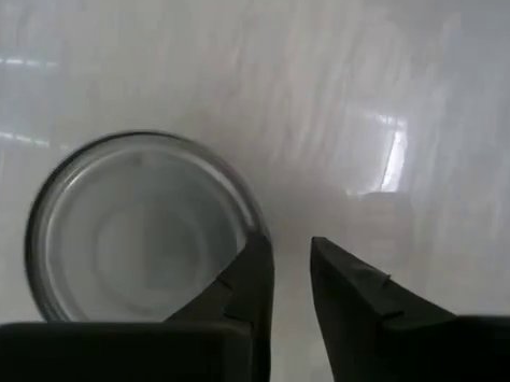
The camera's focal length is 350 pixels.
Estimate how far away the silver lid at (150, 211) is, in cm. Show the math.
True size ≈ 9.2 cm
Edge pixels: (36, 298), (220, 160)
Size in the image = √((220 - 36)² + (298 - 160)²) = 230 px
Distance from the camera = focal length · true size / size in the image = 350 · 9.2 / 230 = 14.0 cm
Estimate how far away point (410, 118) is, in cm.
14.0
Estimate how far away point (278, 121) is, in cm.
14.4
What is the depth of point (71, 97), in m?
0.150
